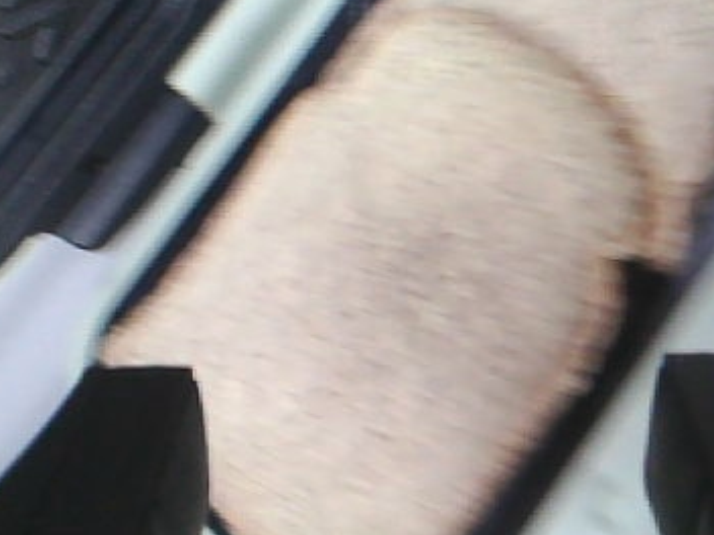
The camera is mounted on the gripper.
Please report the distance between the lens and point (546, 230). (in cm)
21.8 cm.
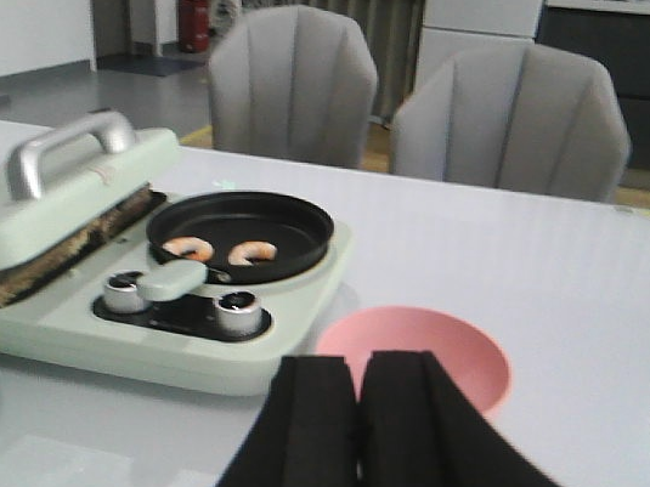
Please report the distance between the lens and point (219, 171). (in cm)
89.1 cm.
